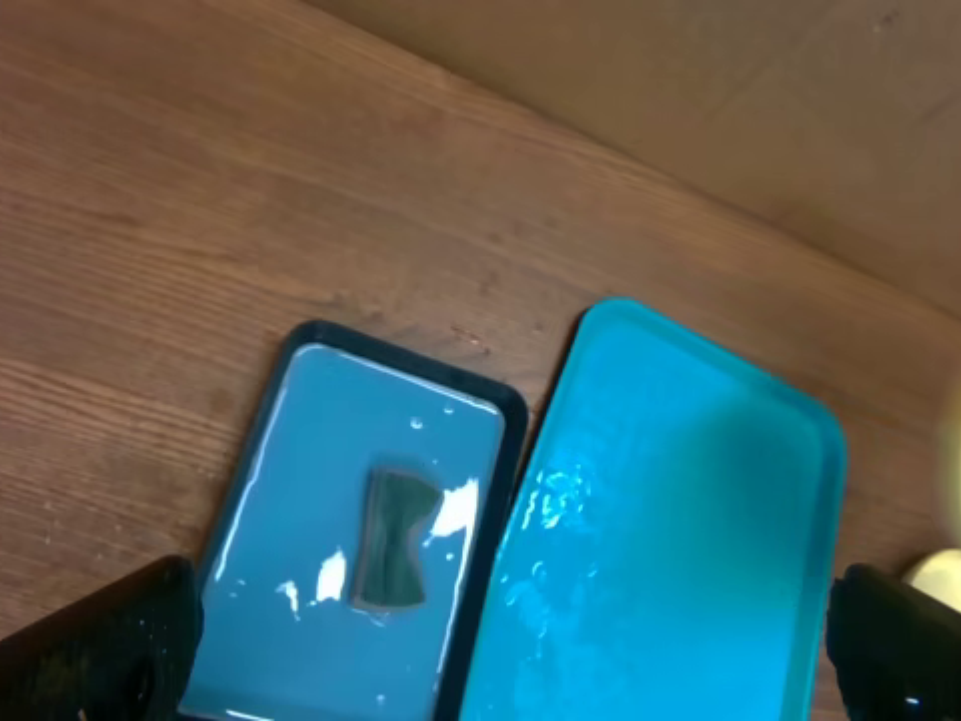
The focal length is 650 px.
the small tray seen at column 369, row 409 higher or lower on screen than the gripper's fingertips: higher
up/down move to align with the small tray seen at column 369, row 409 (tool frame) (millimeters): down 176
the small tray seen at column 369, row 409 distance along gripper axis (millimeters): 355
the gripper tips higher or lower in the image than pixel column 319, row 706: higher
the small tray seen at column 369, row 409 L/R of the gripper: left
